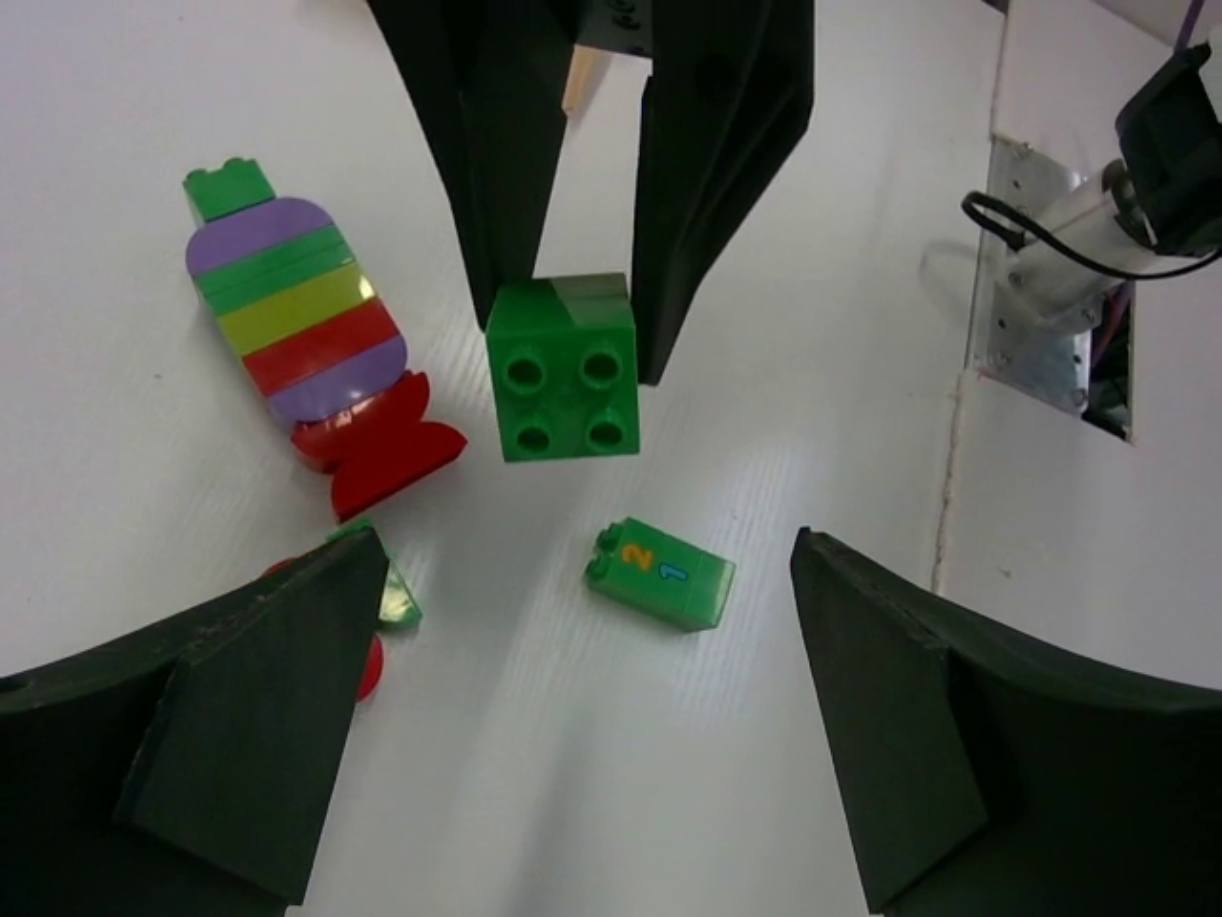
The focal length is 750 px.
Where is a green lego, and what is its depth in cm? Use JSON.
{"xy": [562, 335], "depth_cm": 15.7}
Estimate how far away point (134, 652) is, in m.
0.087
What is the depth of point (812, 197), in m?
0.475
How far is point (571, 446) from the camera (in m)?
0.168
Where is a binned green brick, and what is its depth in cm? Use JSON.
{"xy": [256, 266], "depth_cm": 31.5}
